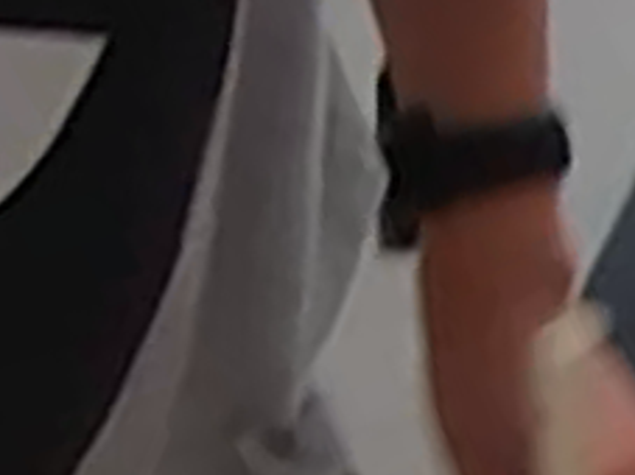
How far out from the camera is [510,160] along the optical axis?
59.6cm

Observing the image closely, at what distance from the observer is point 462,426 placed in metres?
0.61

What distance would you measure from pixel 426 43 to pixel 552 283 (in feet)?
0.32

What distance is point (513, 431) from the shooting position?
23.73 inches

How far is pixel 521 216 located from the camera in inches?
23.73

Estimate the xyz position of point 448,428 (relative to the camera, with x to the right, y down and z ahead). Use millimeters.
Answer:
(46, 67, 609)

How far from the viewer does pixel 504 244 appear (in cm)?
60.5

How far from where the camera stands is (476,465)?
0.60 metres

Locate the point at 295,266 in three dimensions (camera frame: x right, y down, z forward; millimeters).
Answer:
(-5, 8, 457)

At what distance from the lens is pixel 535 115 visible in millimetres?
594

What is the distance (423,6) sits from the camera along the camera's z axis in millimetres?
574

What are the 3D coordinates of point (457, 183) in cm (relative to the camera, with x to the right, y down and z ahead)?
(4.7, -1.9, 59.2)

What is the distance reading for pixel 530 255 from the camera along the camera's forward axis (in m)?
0.60
